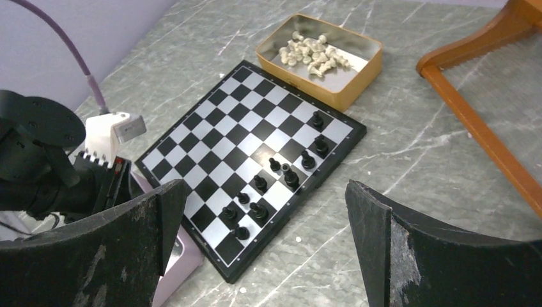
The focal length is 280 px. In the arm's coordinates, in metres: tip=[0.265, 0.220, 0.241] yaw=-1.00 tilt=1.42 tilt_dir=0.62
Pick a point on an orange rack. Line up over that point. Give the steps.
Orange rack: at (472, 125)
Spot straight below the gripper: (323, 261)
Gap right in the picture ≈ 0.204 m
Gap up in the picture ≈ 0.148 m
Picture right, in the arm's axes = (cos(yaw), sin(yaw)) = (cos(-1.00), sin(-1.00)) = (0.540, -0.841)
Picture up, in the arm's axes = (-sin(yaw), cos(yaw)) = (0.841, 0.540)
Move = gap right × picture right + gap up × picture up = 0.204 × (0.540, -0.841) + 0.148 × (0.841, 0.540) = (0.235, -0.092) m
New position = tip + move = (0.265, 0.220) + (0.235, -0.092) = (0.500, 0.128) m
Length of the move = √(0.235² + (-0.092)²) = 0.252 m
Lined up already (within 0.02 m)? 0.252 ≥ 0.02, so no
